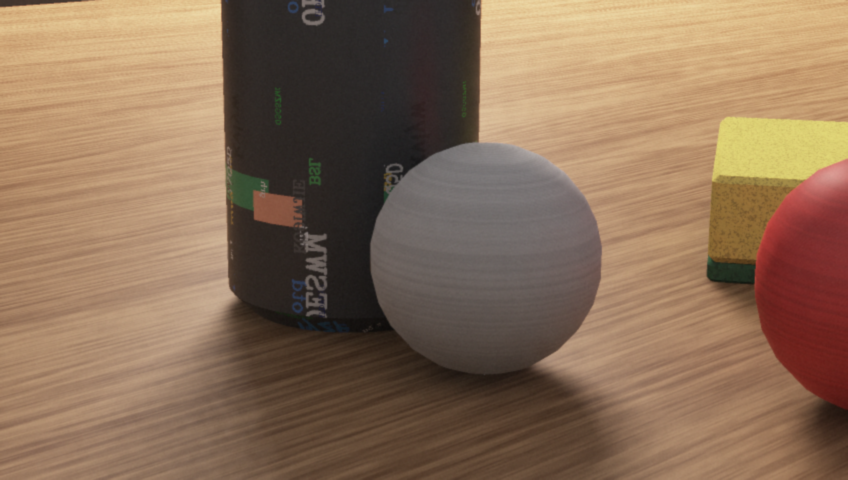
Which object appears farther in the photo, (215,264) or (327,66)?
(215,264)

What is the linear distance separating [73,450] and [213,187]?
25.3cm

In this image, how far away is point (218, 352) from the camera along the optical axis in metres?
0.379

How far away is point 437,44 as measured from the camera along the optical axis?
0.378 metres

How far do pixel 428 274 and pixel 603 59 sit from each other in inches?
23.36

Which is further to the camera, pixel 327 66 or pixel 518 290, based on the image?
pixel 327 66

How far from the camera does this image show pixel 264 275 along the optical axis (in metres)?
0.393

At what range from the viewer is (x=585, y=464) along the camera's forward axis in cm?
31.2

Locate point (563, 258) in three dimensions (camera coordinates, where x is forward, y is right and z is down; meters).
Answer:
(0.339, 0.032, 0.004)

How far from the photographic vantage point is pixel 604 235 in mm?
497

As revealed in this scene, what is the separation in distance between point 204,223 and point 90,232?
39 millimetres

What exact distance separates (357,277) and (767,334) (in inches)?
4.23

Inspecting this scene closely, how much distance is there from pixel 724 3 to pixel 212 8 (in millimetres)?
427

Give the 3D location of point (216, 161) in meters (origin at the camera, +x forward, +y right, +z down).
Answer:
(0.608, -0.085, -0.032)

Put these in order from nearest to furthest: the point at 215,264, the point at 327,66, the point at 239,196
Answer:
the point at 327,66
the point at 239,196
the point at 215,264

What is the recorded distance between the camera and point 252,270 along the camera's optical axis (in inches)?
15.60

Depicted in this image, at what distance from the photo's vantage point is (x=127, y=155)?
0.618m

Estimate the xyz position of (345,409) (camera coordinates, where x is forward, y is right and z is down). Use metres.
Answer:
(0.342, -0.018, 0.039)

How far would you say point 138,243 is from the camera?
482mm

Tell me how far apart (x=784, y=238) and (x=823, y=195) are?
0.041 ft

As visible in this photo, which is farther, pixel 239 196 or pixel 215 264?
pixel 215 264

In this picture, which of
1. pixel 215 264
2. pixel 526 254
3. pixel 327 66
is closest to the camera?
pixel 526 254

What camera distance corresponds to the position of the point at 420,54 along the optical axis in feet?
1.232
